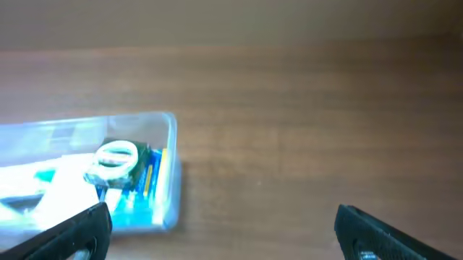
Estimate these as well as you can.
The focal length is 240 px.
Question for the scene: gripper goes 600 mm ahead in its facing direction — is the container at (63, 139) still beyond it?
no
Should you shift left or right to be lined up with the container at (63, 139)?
left
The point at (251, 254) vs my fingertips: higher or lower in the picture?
lower
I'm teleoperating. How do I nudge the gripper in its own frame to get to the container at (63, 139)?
274 mm to the left / 103 mm down / 266 mm forward
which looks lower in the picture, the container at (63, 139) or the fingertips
the fingertips
